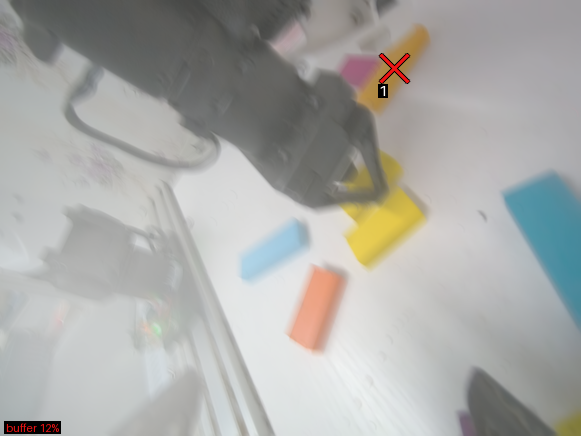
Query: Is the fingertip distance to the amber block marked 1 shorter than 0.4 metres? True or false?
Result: True.
